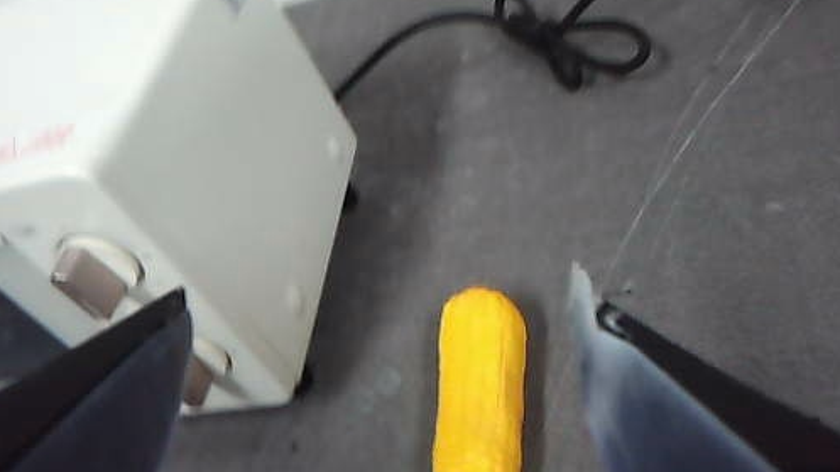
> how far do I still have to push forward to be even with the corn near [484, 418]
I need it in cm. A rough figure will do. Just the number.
16
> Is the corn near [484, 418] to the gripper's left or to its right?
right
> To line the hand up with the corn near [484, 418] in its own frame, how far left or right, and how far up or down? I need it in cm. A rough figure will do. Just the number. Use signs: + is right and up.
4, -16
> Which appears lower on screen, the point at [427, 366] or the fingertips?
the point at [427, 366]
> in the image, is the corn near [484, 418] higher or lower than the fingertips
lower
